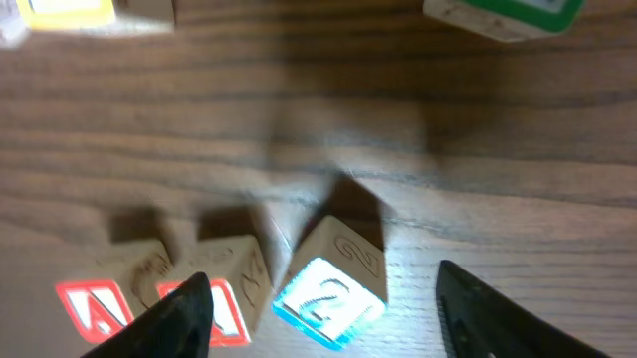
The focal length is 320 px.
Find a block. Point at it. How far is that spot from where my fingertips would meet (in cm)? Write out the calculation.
Where the fingertips would meet: pixel (314, 296), depth ≈ 9.5 cm
Block: pixel (330, 301), depth ≈ 10.7 cm
Forward = object depth − fingertip depth = 10.7 − 9.5 = 1.2 cm
Right of the fingertips ≈ 0.5 cm
Down from the fingertips ≈ 0.6 cm
Distance = √(forward² + right² + down²) = √(1.2² + 0.5² + 0.6²) = 1.4 cm
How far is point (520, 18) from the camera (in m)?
0.072
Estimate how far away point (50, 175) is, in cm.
14.5
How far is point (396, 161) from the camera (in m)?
0.118
